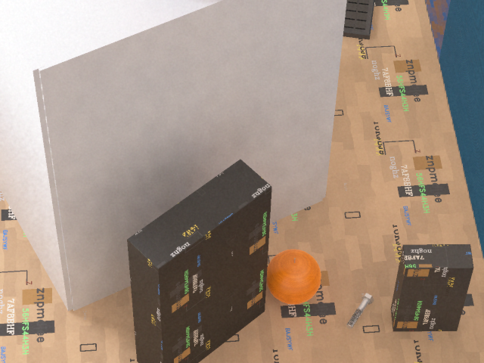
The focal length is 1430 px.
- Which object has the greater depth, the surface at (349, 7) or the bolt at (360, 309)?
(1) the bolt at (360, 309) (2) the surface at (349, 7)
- (2)
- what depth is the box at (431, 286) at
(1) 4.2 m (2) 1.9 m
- (2)
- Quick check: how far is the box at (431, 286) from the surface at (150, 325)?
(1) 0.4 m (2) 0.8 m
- (1)
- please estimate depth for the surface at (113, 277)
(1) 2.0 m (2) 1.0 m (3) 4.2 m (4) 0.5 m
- (1)
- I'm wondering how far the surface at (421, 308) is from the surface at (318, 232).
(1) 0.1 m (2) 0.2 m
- (2)
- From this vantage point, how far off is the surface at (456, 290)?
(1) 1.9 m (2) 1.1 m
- (1)
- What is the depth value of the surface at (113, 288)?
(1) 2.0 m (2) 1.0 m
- (1)
